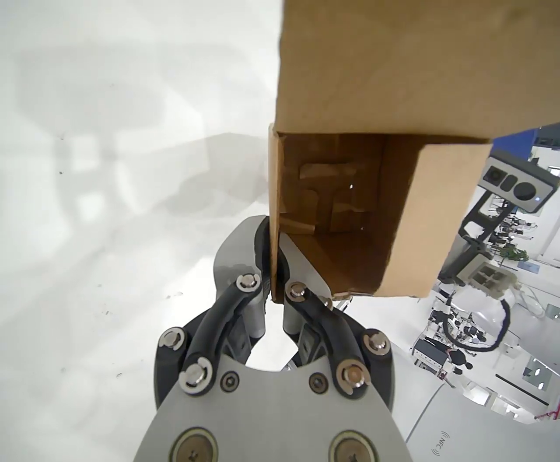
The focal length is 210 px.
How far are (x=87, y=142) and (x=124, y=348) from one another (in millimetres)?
151

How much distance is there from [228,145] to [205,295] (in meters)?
0.131

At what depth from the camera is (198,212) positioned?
16.4cm

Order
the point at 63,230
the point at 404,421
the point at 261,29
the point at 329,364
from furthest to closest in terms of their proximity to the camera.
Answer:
the point at 404,421 → the point at 261,29 → the point at 63,230 → the point at 329,364

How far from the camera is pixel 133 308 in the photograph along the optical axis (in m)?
0.156

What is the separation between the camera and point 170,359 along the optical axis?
66 millimetres

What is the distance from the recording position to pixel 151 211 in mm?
143

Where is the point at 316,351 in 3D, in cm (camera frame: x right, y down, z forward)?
(1.6, 4.2, 7.6)

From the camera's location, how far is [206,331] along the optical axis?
70 mm

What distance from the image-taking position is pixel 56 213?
11.1 centimetres

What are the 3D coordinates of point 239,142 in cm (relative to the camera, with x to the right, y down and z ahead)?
(-2.6, -7.5, 16.5)

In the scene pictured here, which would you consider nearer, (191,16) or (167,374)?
(167,374)

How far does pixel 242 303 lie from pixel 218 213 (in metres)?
0.108

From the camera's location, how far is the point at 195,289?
0.604 feet

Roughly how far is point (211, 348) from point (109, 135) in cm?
13.0

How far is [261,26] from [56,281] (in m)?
0.222

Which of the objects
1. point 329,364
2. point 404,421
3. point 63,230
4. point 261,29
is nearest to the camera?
point 329,364

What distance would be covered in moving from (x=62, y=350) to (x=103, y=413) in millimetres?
80

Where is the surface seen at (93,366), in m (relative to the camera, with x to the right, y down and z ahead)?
(-0.136, 0.098, 0.148)

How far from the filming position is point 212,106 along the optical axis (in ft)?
0.473

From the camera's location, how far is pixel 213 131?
5.93 inches

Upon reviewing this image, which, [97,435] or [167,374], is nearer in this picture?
[167,374]

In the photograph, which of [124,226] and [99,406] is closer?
[124,226]
